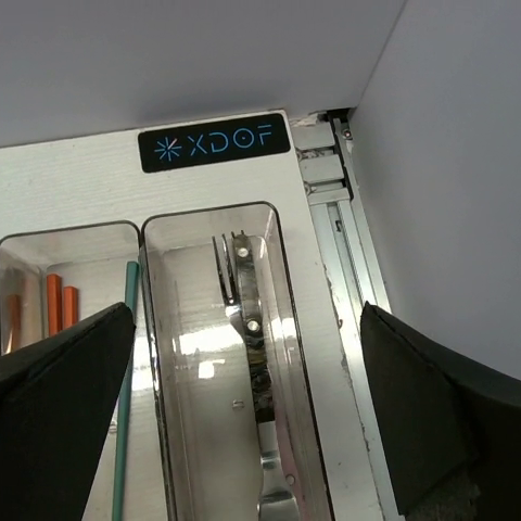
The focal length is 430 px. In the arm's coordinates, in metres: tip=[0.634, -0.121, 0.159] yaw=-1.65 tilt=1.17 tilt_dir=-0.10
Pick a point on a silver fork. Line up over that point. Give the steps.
Silver fork: pixel (277, 505)
Going straight down, the gripper lands at: (242, 346)
Gap right in the picture: about 0.024 m
Gap up in the picture: about -0.093 m
Picture right, in the arm's axes = (cos(yaw), sin(yaw)) = (cos(-1.65), sin(-1.65)) = (-0.079, -0.997)
Picture up, in the arm's axes = (-sin(yaw), cos(yaw)) = (0.997, -0.079)
Move = gap right * picture right + gap up * picture up = 0.024 * (-0.079, -0.997) + (-0.093) * (0.997, -0.079) = (-0.095, -0.017) m
New position = tip + move = (0.634, -0.121) + (-0.095, -0.017) = (0.539, -0.138) m
Distance to move = sqrt((-0.095)^2 + (-0.017)^2) = 0.097 m
Lined up already (within 0.02 m)? 0.097 >= 0.02, so no
